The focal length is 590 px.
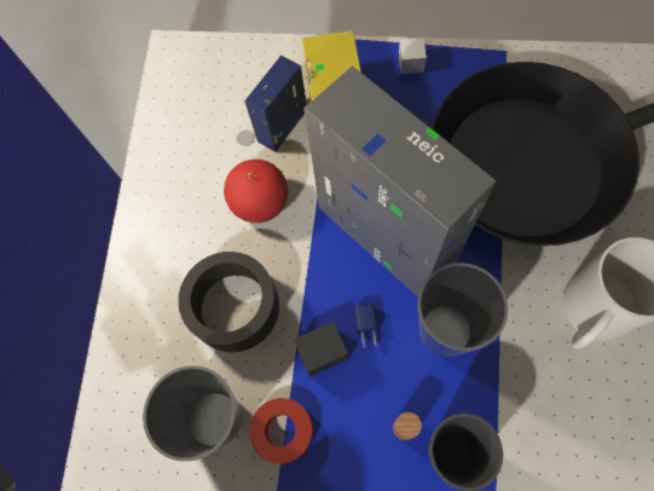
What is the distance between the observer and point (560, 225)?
0.688 metres

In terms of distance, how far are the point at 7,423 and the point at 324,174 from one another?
68.2cm

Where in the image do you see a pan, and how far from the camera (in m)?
[551, 148], 0.722 m

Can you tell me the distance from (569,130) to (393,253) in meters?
0.298

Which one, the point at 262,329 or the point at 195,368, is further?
the point at 262,329

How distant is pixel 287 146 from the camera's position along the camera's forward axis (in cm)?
74.5

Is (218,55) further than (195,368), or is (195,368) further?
(218,55)

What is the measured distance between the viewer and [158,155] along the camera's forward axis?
750 millimetres

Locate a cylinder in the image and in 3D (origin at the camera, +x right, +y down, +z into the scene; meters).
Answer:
[406, 426], at (0.078, 0.177, 0.576)

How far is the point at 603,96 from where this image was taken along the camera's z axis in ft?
2.295

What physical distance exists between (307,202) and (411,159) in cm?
24.9

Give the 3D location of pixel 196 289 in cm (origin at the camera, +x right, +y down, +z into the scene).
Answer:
(-14.3, 4.8, 65.1)

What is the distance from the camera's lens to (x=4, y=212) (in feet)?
2.937

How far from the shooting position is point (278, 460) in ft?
1.972

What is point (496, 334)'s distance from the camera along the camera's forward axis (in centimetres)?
54.0

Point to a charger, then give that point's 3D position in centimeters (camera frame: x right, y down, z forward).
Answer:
(366,319), at (4.4, 8.1, 64.6)

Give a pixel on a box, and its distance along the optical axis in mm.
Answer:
(392, 179), 483 mm

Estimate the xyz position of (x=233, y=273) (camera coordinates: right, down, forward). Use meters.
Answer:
(-0.107, 0.033, 0.684)

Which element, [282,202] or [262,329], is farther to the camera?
[282,202]

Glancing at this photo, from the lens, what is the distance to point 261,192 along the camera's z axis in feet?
2.147

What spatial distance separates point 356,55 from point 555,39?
108.7 centimetres
